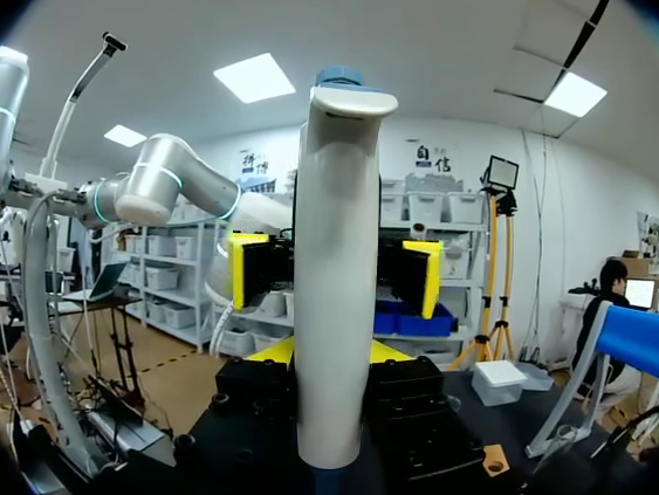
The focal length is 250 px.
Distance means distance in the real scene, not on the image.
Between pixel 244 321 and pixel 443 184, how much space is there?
245.2cm

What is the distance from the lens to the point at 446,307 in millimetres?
2110

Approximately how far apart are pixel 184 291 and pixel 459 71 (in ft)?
12.26

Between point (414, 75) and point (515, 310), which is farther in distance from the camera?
point (515, 310)

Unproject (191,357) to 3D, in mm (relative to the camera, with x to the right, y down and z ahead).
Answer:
(-1377, 1093, 2005)

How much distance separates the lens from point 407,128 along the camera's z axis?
230.4 cm

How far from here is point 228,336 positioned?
6.719 feet

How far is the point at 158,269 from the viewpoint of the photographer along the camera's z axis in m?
2.47

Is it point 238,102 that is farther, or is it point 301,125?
point 301,125

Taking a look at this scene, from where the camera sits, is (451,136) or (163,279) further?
(163,279)

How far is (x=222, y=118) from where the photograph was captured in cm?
247.8

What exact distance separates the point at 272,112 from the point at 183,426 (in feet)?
9.74

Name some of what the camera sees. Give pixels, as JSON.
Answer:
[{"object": "pipette", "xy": [329, 269]}]

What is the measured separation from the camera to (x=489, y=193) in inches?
58.94

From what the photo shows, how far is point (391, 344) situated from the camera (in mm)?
1979

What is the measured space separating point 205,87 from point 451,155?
2.57m

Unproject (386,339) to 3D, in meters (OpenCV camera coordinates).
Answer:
(0.502, 0.811, 2.023)

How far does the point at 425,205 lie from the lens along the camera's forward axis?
1766 mm
